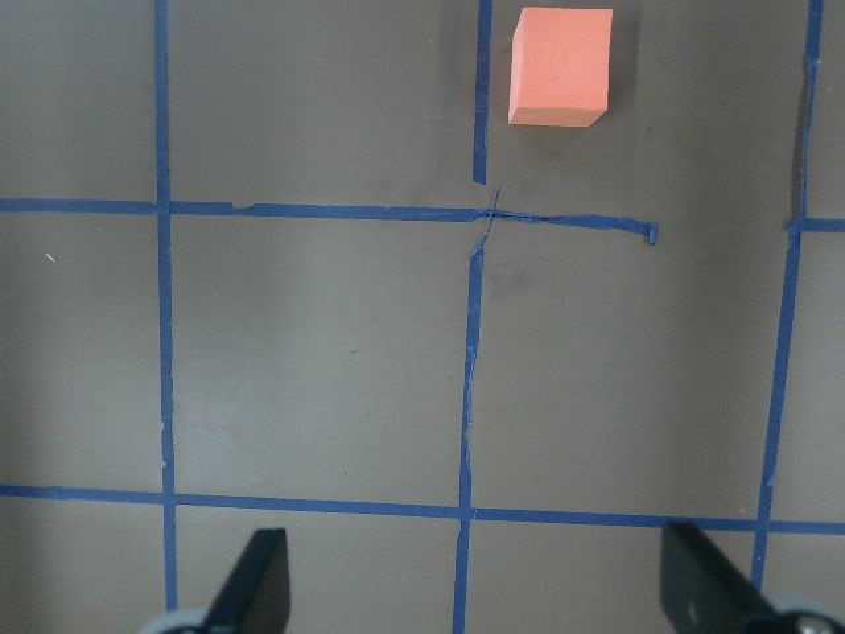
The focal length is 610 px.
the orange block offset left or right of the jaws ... right 7.6 cm
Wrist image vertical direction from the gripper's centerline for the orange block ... up
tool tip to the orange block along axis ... 25.8 cm
